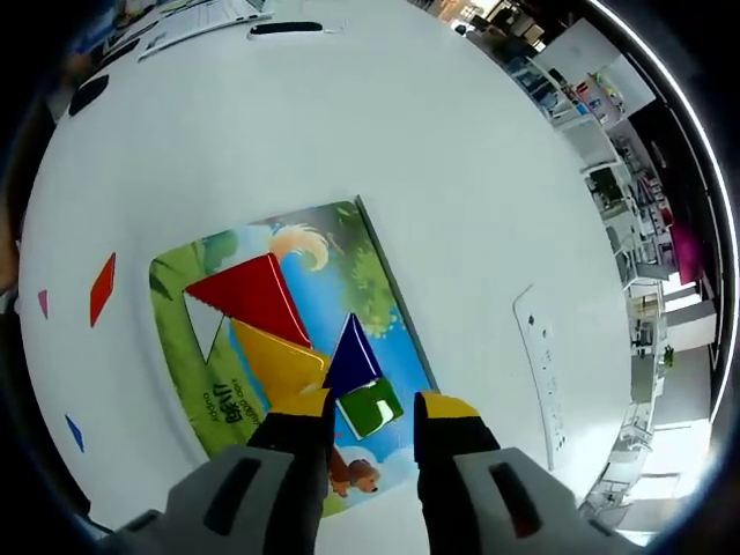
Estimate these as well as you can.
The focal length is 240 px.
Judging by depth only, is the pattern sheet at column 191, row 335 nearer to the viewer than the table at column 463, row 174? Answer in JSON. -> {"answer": true}
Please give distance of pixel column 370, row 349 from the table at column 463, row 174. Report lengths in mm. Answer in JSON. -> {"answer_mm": 220}
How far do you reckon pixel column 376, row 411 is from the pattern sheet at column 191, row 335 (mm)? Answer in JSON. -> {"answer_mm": 119}
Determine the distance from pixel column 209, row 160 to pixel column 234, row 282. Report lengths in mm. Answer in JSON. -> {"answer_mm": 119}
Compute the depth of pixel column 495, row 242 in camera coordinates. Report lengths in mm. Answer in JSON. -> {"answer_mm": 239}
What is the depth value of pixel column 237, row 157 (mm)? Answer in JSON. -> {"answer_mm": 162}
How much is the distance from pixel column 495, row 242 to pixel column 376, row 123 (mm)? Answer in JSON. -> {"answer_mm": 180}
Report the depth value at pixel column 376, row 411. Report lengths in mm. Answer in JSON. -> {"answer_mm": 134}
